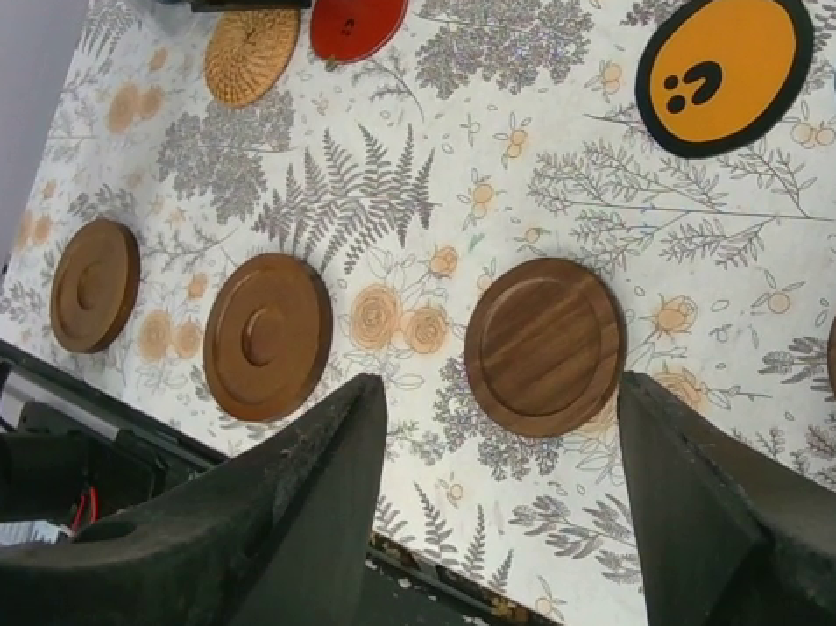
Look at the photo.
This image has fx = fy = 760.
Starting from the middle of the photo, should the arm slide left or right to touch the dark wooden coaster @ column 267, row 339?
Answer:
left
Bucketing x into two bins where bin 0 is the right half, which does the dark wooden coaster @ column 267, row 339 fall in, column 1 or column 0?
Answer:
column 1
